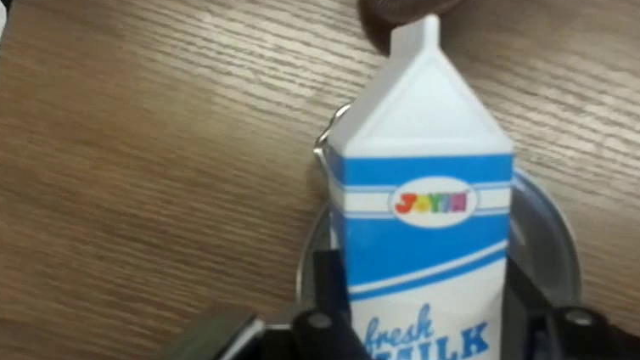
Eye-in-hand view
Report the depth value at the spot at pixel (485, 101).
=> 26.1 cm
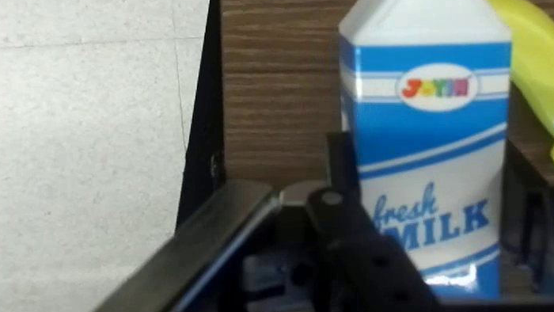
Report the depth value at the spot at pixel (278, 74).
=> 26.1 cm
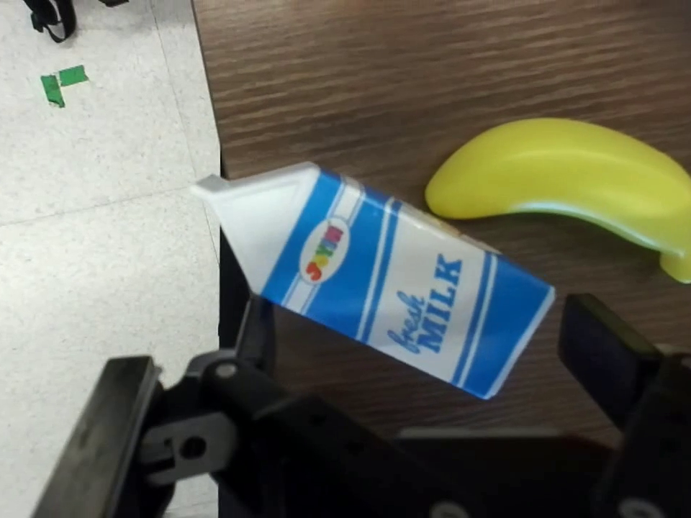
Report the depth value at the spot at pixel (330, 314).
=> 14.3 cm
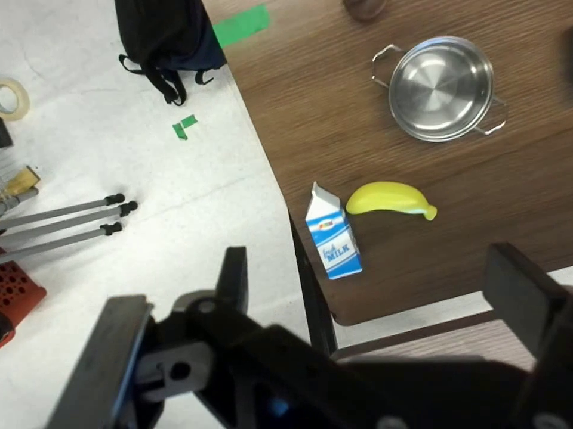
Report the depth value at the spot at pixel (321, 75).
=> 46.7 cm
